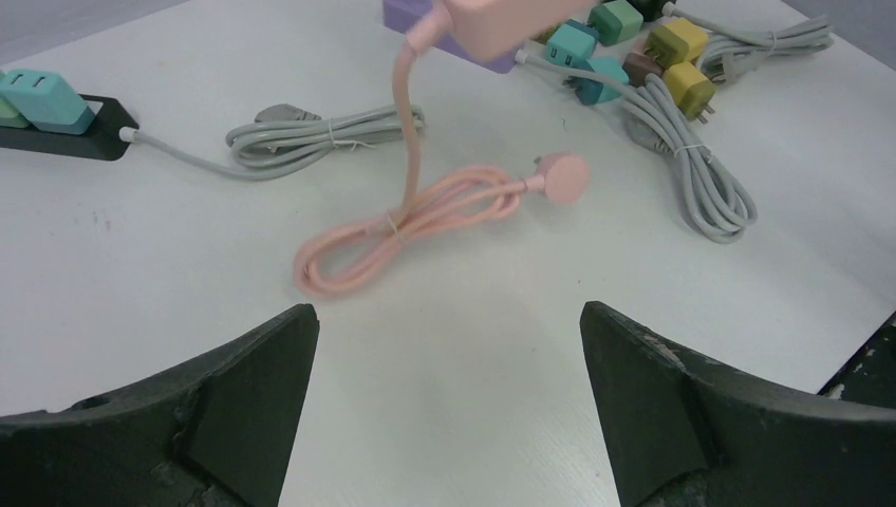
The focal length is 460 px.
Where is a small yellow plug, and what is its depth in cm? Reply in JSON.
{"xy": [676, 39], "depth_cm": 43.8}
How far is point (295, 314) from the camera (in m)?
0.13
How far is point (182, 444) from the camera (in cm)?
7.5
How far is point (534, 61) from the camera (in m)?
0.49
